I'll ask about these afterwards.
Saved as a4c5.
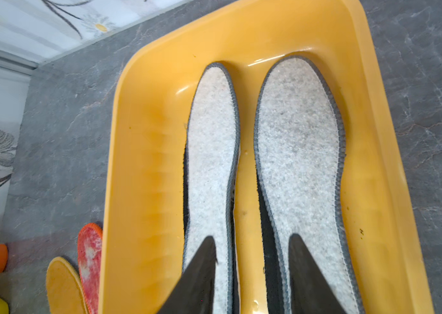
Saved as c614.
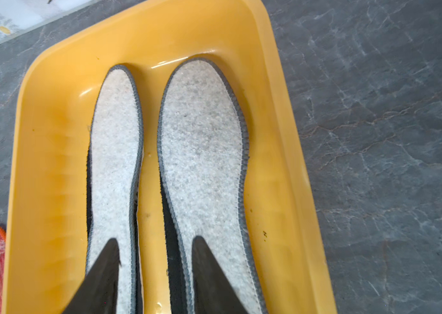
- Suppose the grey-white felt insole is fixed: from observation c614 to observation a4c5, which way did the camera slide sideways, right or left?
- left
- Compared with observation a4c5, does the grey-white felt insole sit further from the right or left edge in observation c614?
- right
